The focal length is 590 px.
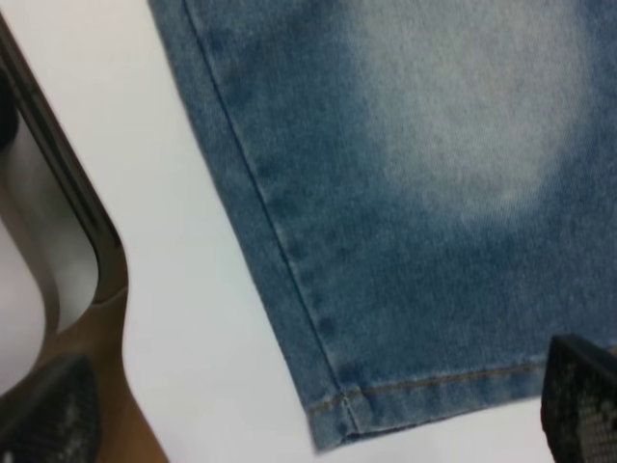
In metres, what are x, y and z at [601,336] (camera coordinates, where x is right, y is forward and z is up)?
(0.127, 0.260, -0.045)

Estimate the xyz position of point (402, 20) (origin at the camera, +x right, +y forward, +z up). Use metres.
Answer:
(0.036, 0.232, 0.084)

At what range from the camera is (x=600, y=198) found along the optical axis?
0.824 feet

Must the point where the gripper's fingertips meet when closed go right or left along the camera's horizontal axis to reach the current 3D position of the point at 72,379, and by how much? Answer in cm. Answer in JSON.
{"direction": "left", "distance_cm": 4.3}

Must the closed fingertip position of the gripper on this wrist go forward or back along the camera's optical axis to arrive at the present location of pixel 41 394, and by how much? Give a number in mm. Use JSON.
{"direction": "back", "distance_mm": 24}

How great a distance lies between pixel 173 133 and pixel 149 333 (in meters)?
0.080

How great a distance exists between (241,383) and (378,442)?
0.214ft

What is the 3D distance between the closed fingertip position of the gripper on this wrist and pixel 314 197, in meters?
0.124

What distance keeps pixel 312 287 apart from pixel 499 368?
0.090m

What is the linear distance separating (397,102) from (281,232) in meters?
0.070

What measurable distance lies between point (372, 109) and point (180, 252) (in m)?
0.095

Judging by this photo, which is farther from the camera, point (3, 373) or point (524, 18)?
point (3, 373)

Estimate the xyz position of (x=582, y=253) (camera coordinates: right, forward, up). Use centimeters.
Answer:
(11.6, 25.4, -0.8)

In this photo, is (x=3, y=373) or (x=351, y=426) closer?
(x=351, y=426)

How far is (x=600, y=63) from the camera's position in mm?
245

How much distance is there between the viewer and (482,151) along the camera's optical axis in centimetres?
24.3

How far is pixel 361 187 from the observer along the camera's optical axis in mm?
238

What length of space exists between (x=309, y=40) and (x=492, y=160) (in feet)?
0.291

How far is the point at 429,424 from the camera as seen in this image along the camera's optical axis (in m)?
0.258

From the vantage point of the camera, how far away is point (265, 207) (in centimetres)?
23.3

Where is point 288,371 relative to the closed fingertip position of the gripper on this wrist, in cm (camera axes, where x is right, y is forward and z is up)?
(-1.2, 12.5, -2.8)

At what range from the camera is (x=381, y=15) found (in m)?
0.231

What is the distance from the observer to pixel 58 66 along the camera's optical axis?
0.218 metres

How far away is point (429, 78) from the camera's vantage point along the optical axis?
236mm

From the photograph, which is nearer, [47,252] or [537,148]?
[537,148]
